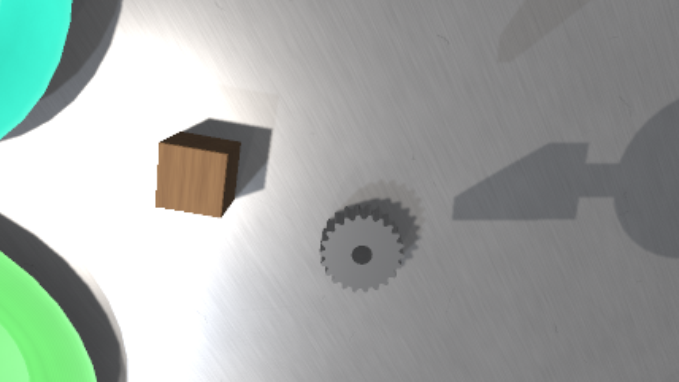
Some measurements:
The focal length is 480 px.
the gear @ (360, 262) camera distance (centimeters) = 23.0
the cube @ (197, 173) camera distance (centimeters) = 20.4
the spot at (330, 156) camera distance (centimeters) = 23.1
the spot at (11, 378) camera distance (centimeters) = 26.1
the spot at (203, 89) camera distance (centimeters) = 22.3
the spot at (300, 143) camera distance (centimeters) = 22.9
